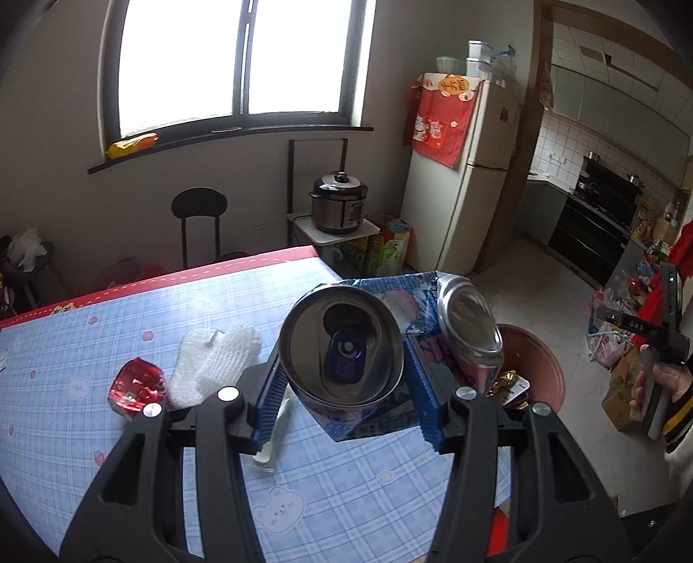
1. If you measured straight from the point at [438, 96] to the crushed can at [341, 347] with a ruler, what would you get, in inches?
65.6 inches.
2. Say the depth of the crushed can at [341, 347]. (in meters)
0.098 meters.
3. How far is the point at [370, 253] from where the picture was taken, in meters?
1.548 meters.
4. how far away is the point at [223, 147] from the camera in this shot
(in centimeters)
107.5 centimeters.
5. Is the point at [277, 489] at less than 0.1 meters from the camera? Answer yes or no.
No.
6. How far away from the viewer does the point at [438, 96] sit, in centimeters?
123.6 centimeters.
